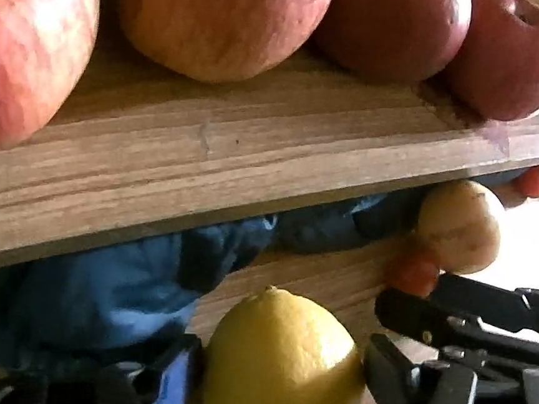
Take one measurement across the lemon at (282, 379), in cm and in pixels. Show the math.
Real span ≈ 4.9 cm
Endpoints: (206, 367), (362, 392)
Apparent span = √((362 − 206)² + (392 − 367)²) = 158 px
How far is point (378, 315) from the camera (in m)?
0.201
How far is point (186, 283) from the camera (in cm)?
15.9
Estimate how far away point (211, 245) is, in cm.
14.8
